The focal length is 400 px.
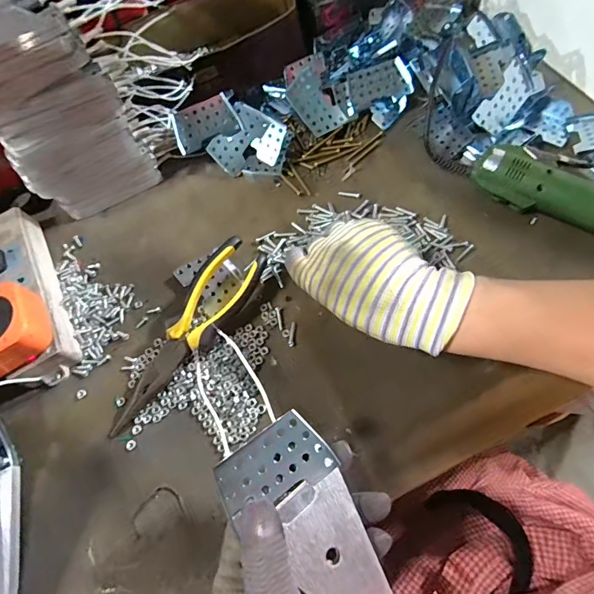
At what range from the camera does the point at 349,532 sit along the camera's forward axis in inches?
9.20

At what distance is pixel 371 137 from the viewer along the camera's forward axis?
17.86 inches

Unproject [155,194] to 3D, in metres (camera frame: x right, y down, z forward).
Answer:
(-0.160, -0.116, 0.448)

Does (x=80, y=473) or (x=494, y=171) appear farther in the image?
(x=494, y=171)

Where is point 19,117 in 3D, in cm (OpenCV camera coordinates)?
(-23.6, -15.3, 33.6)

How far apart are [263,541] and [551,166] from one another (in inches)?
15.77

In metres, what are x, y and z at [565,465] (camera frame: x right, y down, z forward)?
(0.652, 0.410, 0.961)

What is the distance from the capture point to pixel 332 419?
0.322 m

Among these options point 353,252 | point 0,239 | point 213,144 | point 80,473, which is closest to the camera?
point 353,252

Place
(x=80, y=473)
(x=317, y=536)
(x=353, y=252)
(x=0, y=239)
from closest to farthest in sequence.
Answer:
(x=317, y=536) < (x=353, y=252) < (x=80, y=473) < (x=0, y=239)

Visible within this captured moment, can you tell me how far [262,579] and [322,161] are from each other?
0.389 metres

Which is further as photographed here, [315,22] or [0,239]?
[315,22]

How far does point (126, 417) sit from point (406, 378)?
0.240 m

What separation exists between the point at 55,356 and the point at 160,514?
6.19 inches

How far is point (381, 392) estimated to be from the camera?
0.331 m

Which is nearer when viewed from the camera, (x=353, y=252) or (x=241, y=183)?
(x=353, y=252)

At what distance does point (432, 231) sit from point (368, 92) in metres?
0.191

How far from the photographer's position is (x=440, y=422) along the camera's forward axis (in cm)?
31.8

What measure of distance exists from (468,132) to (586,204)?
14.2 cm

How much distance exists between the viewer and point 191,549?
0.951 ft

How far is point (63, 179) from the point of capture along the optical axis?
1.282 ft

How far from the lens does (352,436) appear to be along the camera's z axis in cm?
31.5

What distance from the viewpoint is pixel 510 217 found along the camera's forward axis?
39.9cm
